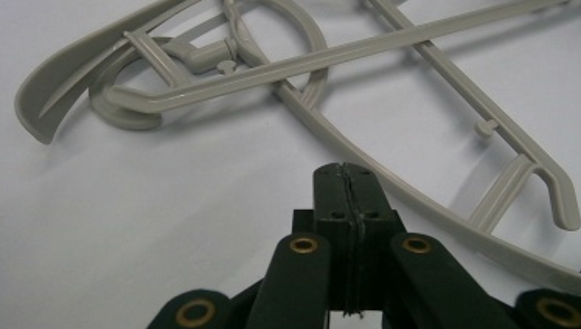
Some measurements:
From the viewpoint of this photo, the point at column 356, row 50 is 19 centimetres away.
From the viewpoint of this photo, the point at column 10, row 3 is 22 centimetres away.
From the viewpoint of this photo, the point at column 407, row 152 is 18 centimetres away.
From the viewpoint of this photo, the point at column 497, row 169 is 17 centimetres away.
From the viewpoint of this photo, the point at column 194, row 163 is 17 centimetres away.
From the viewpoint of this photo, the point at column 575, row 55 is 22 centimetres away.
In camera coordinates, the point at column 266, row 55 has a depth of 21 centimetres.
